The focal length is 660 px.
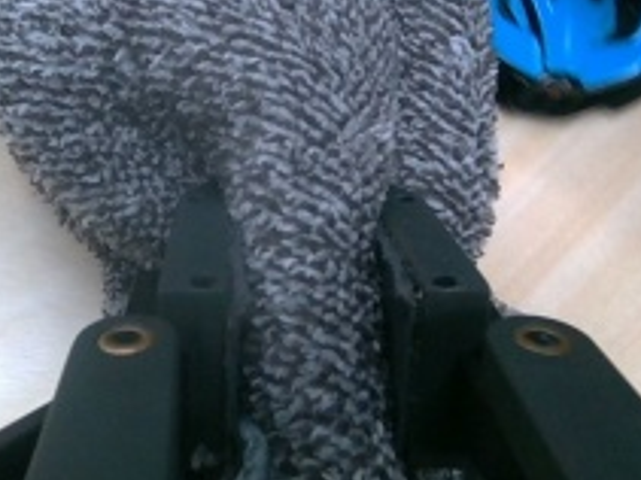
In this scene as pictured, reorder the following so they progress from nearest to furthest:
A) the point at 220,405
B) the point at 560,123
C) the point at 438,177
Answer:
the point at 220,405, the point at 438,177, the point at 560,123

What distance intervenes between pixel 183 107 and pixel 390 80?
0.094ft

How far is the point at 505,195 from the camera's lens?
0.560ft

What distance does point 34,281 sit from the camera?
0.445 feet

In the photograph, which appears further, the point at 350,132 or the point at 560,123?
the point at 560,123

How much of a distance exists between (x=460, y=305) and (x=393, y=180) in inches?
0.95

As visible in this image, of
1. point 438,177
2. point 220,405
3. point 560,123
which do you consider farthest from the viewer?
point 560,123

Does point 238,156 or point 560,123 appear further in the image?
point 560,123

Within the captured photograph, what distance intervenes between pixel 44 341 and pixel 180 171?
67 millimetres

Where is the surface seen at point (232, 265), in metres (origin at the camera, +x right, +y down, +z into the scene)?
(-0.010, 0.003, 0.075)

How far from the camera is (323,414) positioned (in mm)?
76

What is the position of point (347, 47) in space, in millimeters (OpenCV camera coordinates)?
(3, -26, 87)

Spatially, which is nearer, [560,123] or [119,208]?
[119,208]

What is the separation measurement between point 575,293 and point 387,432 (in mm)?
103

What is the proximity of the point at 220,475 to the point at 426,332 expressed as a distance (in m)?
0.029

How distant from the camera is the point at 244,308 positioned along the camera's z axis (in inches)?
3.08

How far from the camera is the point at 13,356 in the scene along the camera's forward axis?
13.0 centimetres

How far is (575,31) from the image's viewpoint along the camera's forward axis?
0.547ft

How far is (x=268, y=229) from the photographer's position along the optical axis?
0.260 ft

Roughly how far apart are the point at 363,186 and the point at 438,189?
1.5cm

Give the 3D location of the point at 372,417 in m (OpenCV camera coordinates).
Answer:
(0.006, 0.020, 0.079)

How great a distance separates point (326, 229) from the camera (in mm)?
80

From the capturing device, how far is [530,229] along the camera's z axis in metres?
0.170
